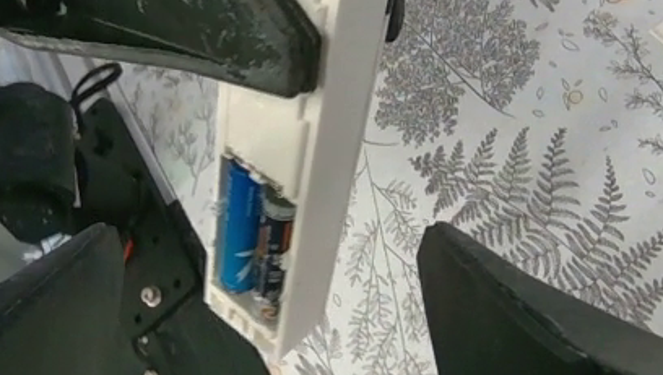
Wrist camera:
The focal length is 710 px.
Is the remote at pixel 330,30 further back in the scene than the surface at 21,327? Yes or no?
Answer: yes
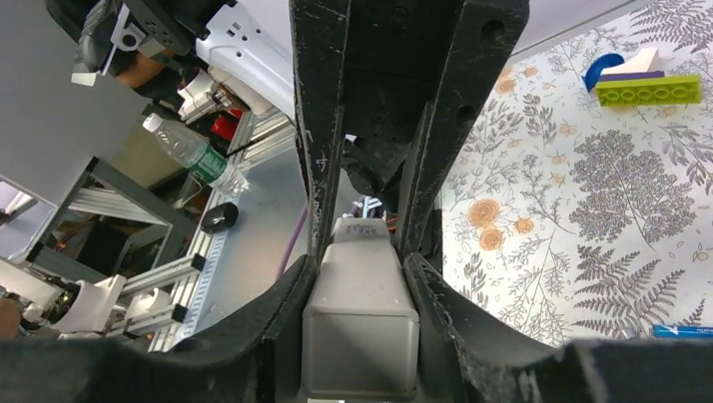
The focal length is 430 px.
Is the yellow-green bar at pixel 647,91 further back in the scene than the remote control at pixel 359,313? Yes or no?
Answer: yes
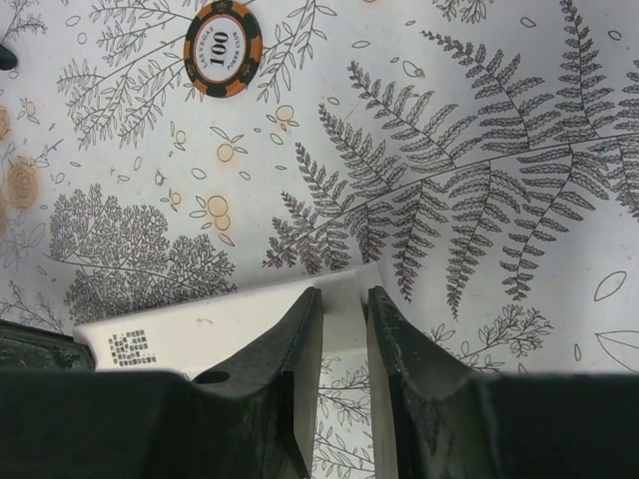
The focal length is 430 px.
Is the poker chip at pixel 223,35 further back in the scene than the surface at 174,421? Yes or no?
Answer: yes
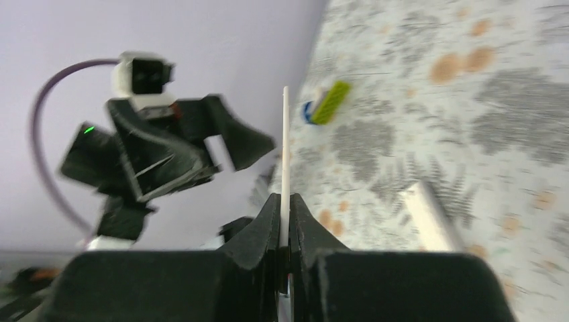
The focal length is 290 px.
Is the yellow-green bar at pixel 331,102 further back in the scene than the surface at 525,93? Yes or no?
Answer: yes
